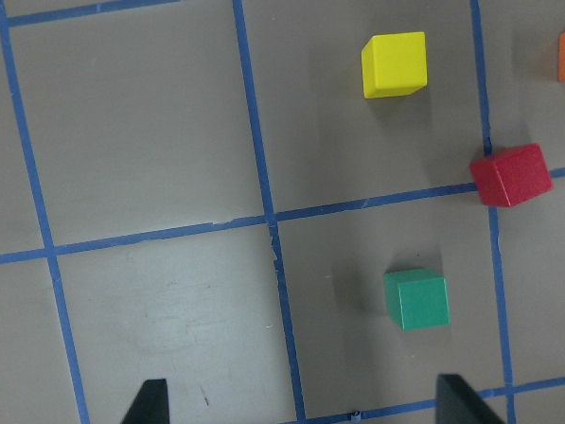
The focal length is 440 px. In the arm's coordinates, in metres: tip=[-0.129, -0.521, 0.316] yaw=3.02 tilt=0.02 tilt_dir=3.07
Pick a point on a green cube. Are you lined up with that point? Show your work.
Green cube: pixel (416, 292)
Going straight down, the gripper lands at: (270, 250)
Offset right in the image ≈ 0.147 m
Offset up in the image ≈ -0.038 m
Image right, in the arm's axes = (cos(yaw), sin(yaw)) = (cos(3.02), sin(3.02)) = (-0.993, 0.121)
Image up, in the arm's axes = (-sin(yaw), cos(yaw)) = (-0.121, -0.993)
Move = offset right × image right + offset up × image up = 0.147 × (-0.993, 0.121) + (-0.038) × (-0.121, -0.993) = (-0.141, 0.056) m
Goal = tip + move = (-0.129, -0.521) + (-0.141, 0.056) = (-0.270, -0.465) m
Length of the move = √((-0.141)² + 0.056²) = 0.152 m
Lined up (within 0.02 m)? 0.152 ≥ 0.02, so no
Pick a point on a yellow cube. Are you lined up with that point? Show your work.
Yellow cube: pixel (393, 59)
Going straight down, the gripper lands at: (270, 250)
Offset right in the image ≈ 0.117 m
Offset up in the image ≈ 0.189 m
Image right, in the arm's axes = (cos(yaw), sin(yaw)) = (cos(3.02), sin(3.02)) = (-0.993, 0.121)
Image up, in the arm's axes = (-sin(yaw), cos(yaw)) = (-0.121, -0.993)
Move = offset right × image right + offset up × image up = 0.117 × (-0.993, 0.121) + 0.189 × (-0.121, -0.993) = (-0.139, -0.174) m
Goal = tip + move = (-0.129, -0.521) + (-0.139, -0.174) = (-0.268, -0.695) m
Length of the move = √((-0.139)² + (-0.174)²) = 0.223 m
Lined up (within 0.02 m)? 0.223 ≥ 0.02, so no
